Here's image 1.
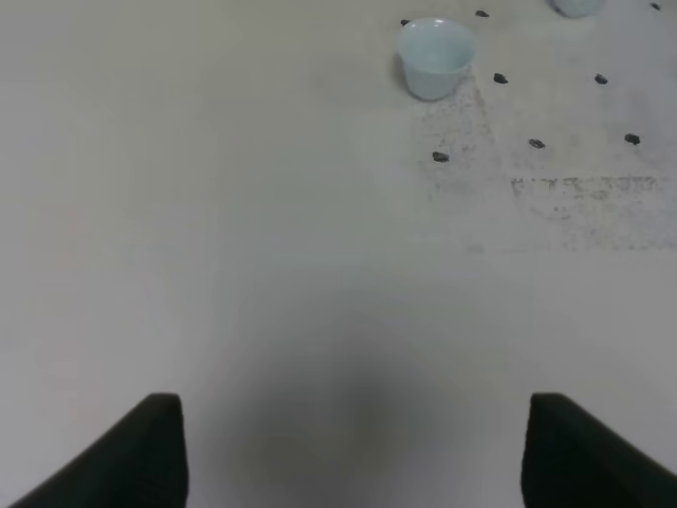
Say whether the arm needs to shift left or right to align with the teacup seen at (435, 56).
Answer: right
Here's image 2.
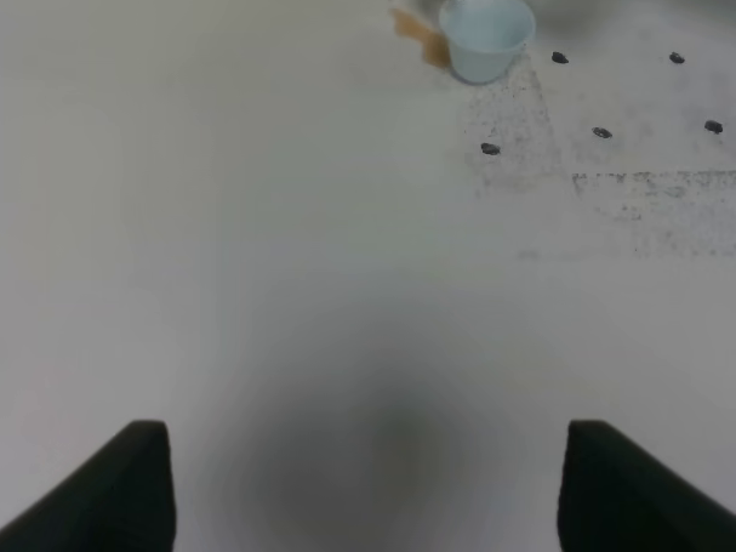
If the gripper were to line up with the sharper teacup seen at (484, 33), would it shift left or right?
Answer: right
